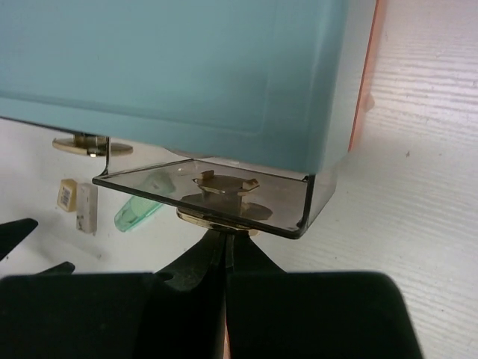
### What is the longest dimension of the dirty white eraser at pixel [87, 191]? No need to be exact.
Around 6 cm, longest side.

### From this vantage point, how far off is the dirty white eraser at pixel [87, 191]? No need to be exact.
Around 32 cm.

